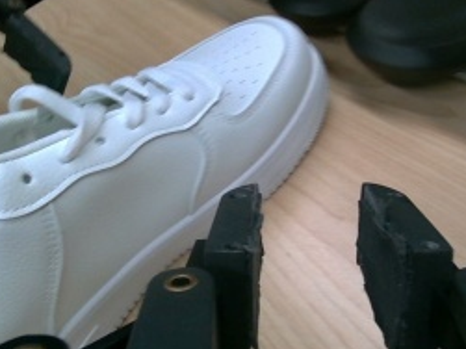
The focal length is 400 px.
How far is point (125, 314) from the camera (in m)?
0.20
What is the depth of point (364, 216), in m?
0.10
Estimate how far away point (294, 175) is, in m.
0.24
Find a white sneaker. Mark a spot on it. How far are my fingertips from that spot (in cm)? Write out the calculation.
Where the fingertips would meet: at (309, 227), depth: about 11.2 cm
White sneaker: at (60, 212), depth: about 15.0 cm
Ahead = object depth - fingertip depth = 15.0 - 11.2 = 3.8 cm
Right of the fingertips: about -9.0 cm
Down from the fingertips: about -0.3 cm
Straight-line distance = sqrt(ahead^2 + right^2 + down^2) = sqrt(3.8^2 + (-9.0)^2 + (-0.3)^2) = 9.8 cm
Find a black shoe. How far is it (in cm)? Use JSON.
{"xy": [440, 21], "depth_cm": 22.5}
